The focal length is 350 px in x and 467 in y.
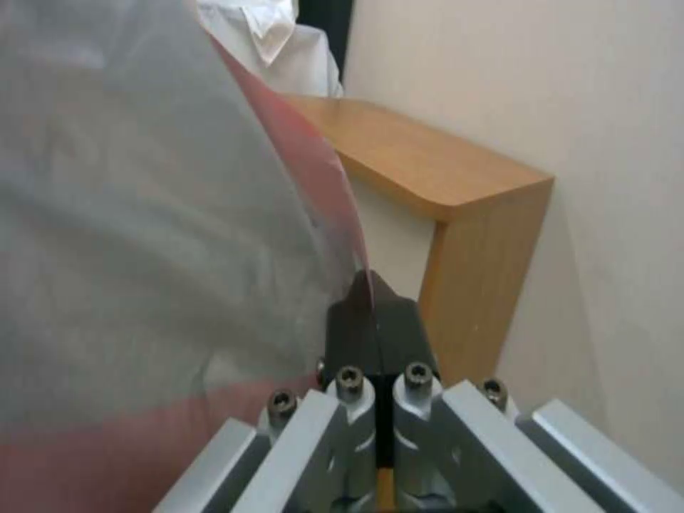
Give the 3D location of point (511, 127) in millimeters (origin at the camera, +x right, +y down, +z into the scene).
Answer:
(289, -166, 584)

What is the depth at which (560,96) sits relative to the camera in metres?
0.528

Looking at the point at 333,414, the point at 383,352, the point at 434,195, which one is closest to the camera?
the point at 333,414

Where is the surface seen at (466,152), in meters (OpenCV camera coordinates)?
(0.194, -0.123, 0.537)

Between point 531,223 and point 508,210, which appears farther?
point 531,223

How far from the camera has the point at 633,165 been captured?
47.8 cm

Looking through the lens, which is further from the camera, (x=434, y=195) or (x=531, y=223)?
(x=531, y=223)

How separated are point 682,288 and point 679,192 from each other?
0.097m

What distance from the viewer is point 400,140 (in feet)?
1.652

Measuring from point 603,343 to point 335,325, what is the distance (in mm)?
591

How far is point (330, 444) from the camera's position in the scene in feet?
0.255

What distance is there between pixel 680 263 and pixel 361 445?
581mm

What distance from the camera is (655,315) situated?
1.588 feet

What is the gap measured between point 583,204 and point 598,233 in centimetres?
3.9

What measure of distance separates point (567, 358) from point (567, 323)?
0.046m

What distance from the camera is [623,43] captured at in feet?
1.537

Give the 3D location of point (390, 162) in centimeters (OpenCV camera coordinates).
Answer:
(5.5, -8.0, 38.8)

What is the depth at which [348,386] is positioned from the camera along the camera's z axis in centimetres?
8.9

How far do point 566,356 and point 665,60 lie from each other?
0.344m

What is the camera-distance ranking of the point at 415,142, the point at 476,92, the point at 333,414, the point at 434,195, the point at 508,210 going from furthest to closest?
1. the point at 476,92
2. the point at 415,142
3. the point at 508,210
4. the point at 434,195
5. the point at 333,414

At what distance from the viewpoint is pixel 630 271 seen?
1.628ft

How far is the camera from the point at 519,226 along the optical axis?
1.579ft
